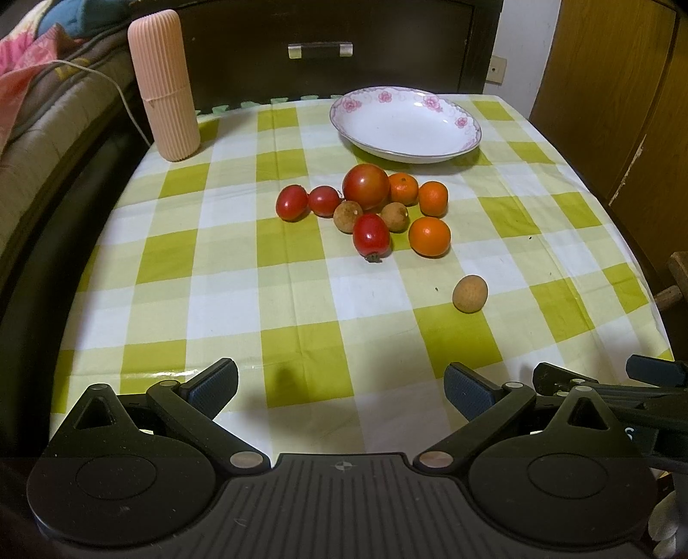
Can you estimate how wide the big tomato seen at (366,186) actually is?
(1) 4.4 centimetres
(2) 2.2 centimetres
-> 1
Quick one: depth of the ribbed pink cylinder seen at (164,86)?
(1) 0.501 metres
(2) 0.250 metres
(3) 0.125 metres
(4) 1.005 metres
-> 2
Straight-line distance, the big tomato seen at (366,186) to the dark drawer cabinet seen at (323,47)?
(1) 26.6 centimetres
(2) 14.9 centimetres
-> 1
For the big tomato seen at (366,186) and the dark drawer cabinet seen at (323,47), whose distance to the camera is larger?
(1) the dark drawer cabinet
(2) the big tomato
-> 1
